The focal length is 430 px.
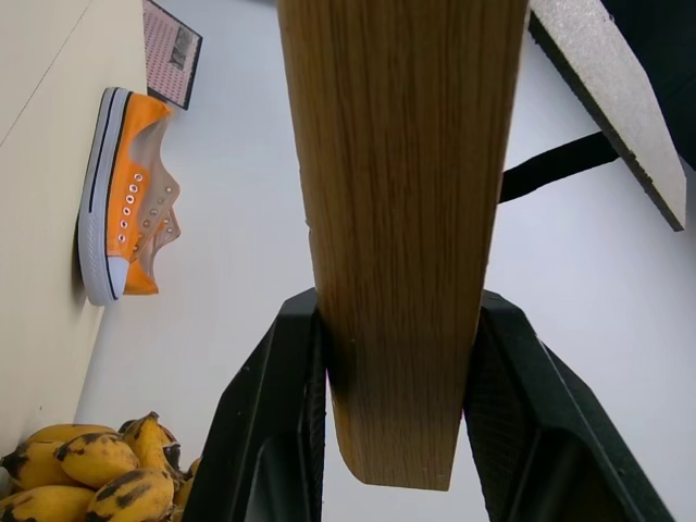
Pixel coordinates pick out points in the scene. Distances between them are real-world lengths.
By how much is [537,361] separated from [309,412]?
36 mm

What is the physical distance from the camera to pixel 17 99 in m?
0.294

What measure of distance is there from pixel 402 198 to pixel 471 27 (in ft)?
0.075

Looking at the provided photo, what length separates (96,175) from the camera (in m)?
0.445

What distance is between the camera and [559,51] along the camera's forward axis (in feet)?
0.219

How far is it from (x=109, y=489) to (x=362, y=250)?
328 mm

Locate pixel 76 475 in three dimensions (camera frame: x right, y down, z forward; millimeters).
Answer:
(-199, 160, 318)

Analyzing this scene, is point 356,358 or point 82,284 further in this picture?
point 82,284

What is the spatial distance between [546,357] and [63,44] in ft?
1.483

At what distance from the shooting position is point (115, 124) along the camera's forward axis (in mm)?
470

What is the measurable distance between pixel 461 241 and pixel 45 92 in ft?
1.300

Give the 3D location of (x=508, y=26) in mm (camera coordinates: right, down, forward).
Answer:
(20, -29, 52)

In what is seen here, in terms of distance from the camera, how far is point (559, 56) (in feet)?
0.220

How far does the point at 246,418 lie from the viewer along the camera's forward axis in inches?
2.37

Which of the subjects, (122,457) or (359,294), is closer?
(359,294)

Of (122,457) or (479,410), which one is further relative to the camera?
(122,457)

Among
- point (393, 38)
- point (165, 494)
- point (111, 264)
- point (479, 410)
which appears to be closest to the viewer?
point (393, 38)

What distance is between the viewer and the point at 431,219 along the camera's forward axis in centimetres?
6.2

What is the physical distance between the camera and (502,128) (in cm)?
5.7

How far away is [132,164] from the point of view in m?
0.483

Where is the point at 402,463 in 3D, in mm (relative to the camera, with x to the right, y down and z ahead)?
(14, 48, 102)

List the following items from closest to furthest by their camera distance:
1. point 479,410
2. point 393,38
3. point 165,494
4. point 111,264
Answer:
point 393,38
point 479,410
point 165,494
point 111,264

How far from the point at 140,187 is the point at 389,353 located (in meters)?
0.495
